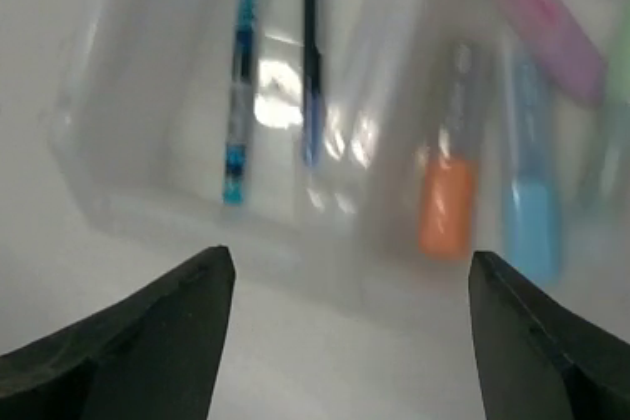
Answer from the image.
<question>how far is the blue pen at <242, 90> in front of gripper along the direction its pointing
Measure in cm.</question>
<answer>15.7 cm or so.</answer>
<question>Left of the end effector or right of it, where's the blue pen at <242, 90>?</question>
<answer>Hmm, left.</answer>
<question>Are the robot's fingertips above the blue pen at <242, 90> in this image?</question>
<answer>No.</answer>
